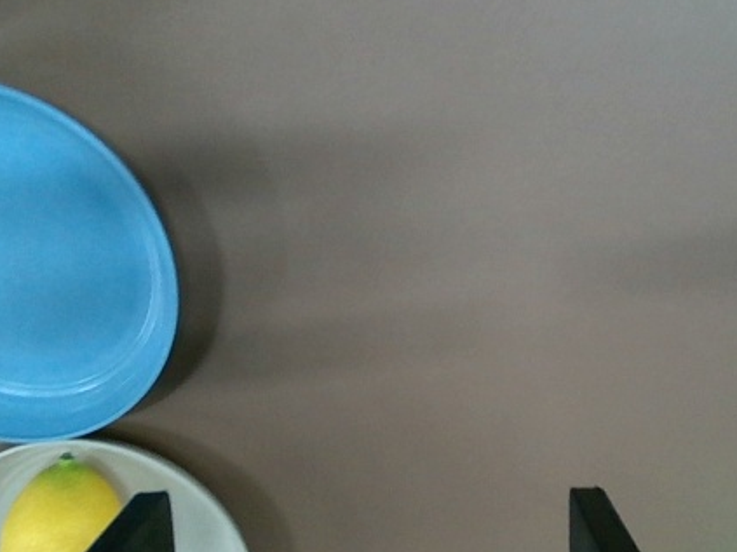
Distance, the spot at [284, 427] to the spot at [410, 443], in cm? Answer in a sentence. A straight line from the spot at [284, 427] to the spot at [410, 443] would be 7.3 cm long.
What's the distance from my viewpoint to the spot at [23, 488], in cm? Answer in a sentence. The distance from the camera to the spot at [23, 488] is 41.4 cm.
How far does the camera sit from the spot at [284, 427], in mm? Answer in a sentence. The z-distance from the camera to the spot at [284, 427] is 396 mm.
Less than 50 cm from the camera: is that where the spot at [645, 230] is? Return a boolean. true
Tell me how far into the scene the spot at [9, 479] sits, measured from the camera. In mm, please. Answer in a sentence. Measured from the camera, the spot at [9, 479] is 411 mm away.
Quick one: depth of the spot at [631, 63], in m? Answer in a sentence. From where the picture was taken, the spot at [631, 63] is about 0.301 m away.
